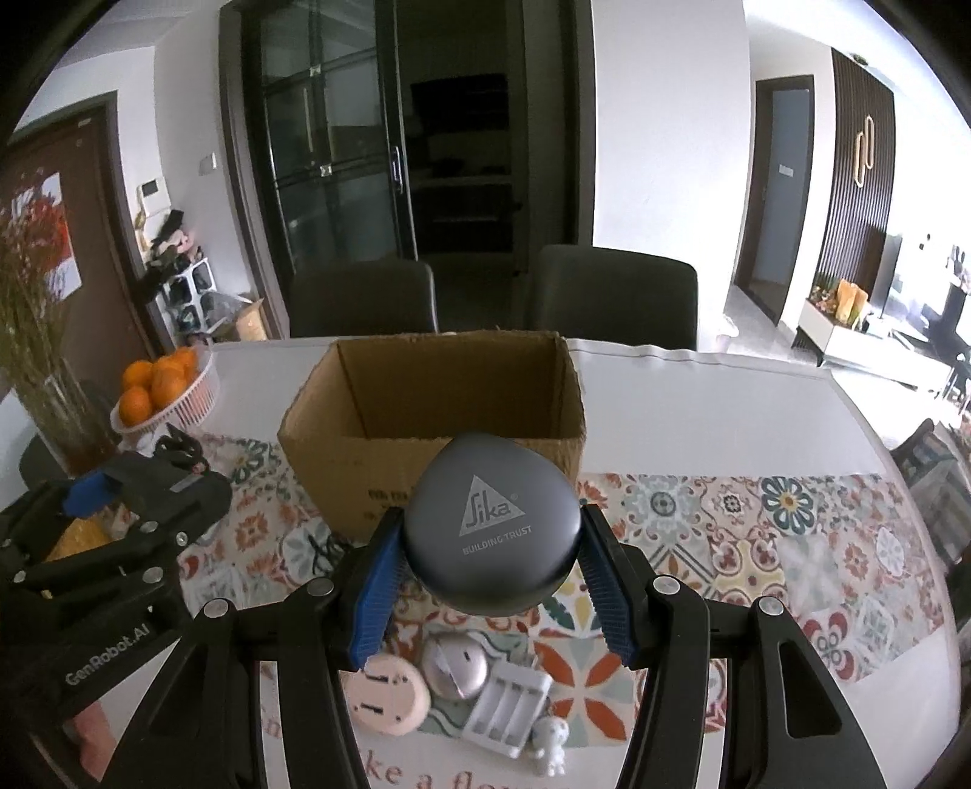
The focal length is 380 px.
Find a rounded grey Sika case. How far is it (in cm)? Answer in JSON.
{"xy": [490, 535], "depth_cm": 9.7}
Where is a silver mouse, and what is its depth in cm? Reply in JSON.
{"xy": [456, 668], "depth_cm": 23.5}
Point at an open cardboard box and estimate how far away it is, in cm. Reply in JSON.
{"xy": [437, 413], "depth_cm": 40.9}
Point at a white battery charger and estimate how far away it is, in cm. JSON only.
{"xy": [507, 707], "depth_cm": 22.2}
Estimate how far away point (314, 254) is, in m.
1.548
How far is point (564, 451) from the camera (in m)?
0.240
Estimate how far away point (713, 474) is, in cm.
39.6
